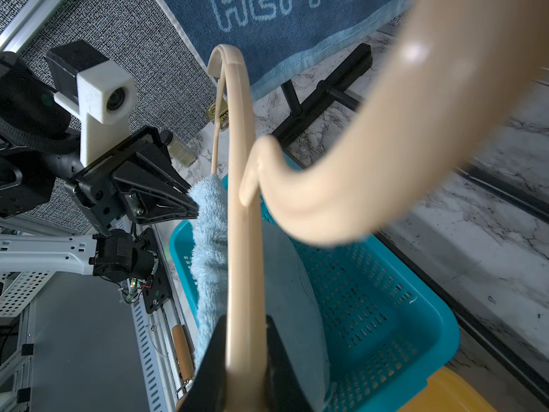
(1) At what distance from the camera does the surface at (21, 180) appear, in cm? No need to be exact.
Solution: about 20 centimetres
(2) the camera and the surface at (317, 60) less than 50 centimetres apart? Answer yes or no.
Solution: yes
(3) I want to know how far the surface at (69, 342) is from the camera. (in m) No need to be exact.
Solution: about 0.55 metres
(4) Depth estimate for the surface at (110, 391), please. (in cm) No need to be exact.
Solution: about 46 centimetres
